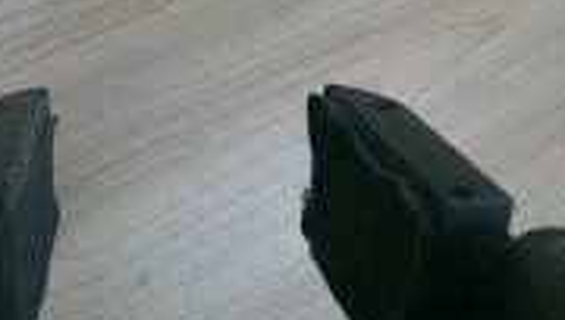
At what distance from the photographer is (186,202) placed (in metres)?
0.18

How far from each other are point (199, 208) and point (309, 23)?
0.06 m

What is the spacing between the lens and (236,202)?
18.9 centimetres

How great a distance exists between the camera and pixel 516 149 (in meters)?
0.23

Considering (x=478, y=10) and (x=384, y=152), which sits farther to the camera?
(x=478, y=10)

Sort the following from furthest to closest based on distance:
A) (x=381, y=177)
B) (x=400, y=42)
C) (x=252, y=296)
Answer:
(x=400, y=42)
(x=252, y=296)
(x=381, y=177)

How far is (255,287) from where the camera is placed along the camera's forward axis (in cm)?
19.0

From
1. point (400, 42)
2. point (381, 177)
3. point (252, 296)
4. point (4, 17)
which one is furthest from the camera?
point (400, 42)

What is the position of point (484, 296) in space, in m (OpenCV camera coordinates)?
(0.023, 0.016, 0.087)

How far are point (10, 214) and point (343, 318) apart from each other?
0.448 feet

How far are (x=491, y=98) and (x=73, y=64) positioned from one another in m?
0.13

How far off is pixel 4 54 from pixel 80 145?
3.1cm

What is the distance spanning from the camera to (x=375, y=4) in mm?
212

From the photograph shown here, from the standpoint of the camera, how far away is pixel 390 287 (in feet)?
0.30

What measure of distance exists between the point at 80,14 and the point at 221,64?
41 mm

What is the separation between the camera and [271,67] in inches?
7.73

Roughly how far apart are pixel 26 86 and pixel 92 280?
53 mm

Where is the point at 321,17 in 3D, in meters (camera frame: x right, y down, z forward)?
(0.010, -0.041, 0.204)

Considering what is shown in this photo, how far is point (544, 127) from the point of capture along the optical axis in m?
0.23

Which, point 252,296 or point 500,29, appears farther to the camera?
point 500,29

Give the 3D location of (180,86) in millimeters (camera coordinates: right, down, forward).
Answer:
(-28, -20, 185)

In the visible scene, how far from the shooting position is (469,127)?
0.729 feet

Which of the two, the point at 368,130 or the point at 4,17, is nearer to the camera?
the point at 368,130
